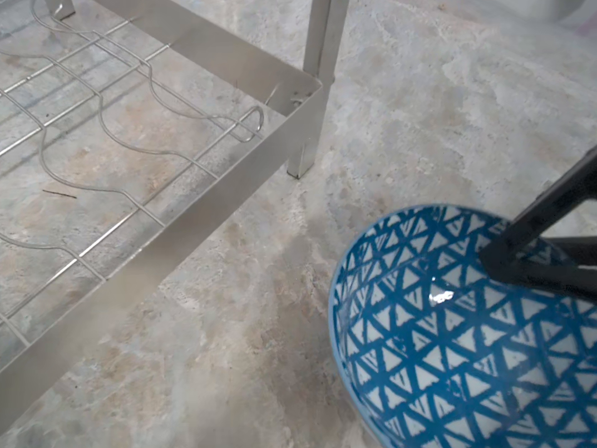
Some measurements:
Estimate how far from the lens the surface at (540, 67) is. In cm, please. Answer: The surface at (540, 67) sits about 37.3cm away.
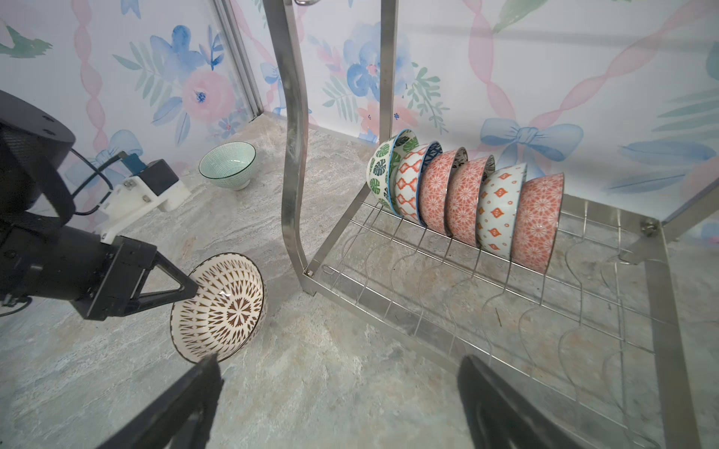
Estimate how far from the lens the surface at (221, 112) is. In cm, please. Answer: The surface at (221, 112) sits about 70.7cm away.
